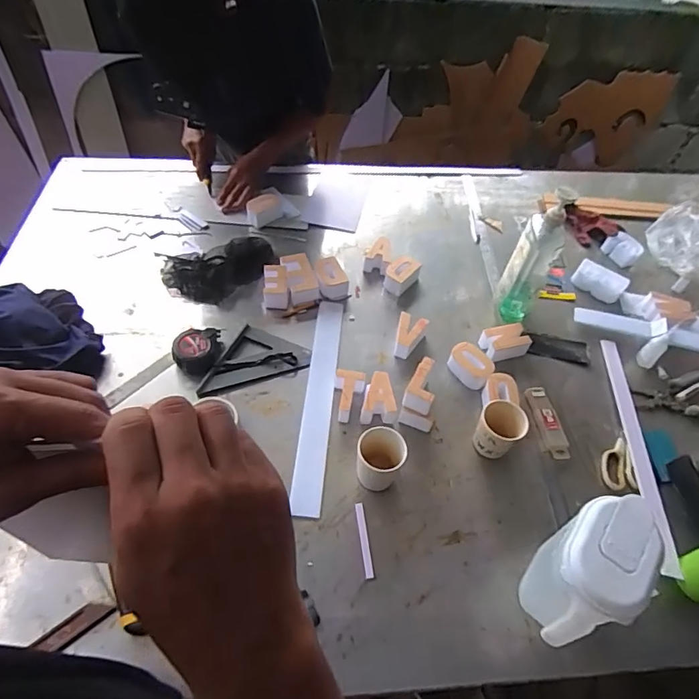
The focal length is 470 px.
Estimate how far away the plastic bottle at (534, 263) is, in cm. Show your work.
Endpoints: (560, 204), (501, 322)
Real size: about 26.1 cm
Apparent size = sqrt((560 - 501)^2 + (322 - 204)^2) = 132 px
Depth = focal length * real size / apparent size = 470 * 26.1 / 132 = 92.9 cm
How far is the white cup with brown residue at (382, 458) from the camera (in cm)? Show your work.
Endpoints: (380, 426), (380, 491)
Real size: about 10.3 cm
Apparent size = 491 - 426 = 65 px
Depth = focal length * real size / apparent size = 470 * 10.3 / 65 = 74.5 cm
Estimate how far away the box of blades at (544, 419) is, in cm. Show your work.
Endpoints: (533, 387), (562, 460)
Real size: about 14.1 cm
Apparent size = sqrt((562 - 533)^2 + (460 - 387)^2) = 79 px
Depth = focal length * real size / apparent size = 470 * 14.1 / 79 = 83.9 cm
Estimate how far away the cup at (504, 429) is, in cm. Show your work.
Endpoints: (498, 399), (498, 458)
Real size: about 9.9 cm
Apparent size = 458 - 399 = 59 px
Depth = focal length * real size / apparent size = 470 * 9.9 / 59 = 78.9 cm
